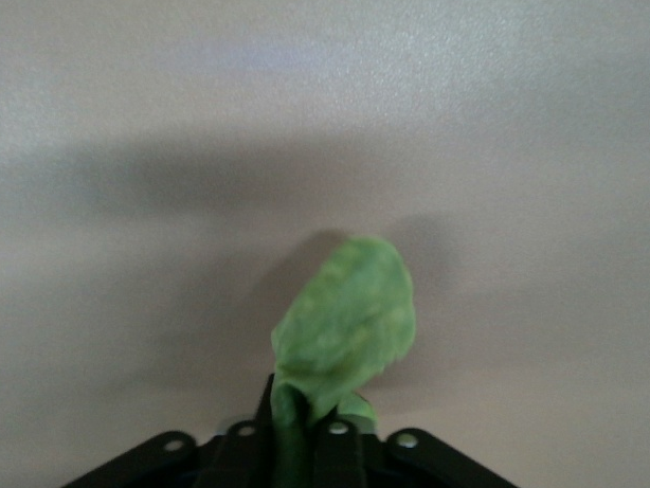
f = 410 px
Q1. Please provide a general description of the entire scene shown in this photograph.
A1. A black gripper with visible round metal fasteners extends into view from the bottom edge and holds a soft, green, leaf-like object. Behind it is a plain, pale greyish-beige surface with a slight sheen and several soft shadows. The image is somewhat blurry, and no other distinct objects are visible.

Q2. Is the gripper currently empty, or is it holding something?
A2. The gripper is holding something between its fingers.

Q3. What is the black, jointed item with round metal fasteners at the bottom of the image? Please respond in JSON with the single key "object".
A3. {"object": "gripper"}

Q4. Could you estimate how far the point at pixel (345, 327) is from the camera? Give it in mm. Roughly is fine. Just the number.
A4. 129

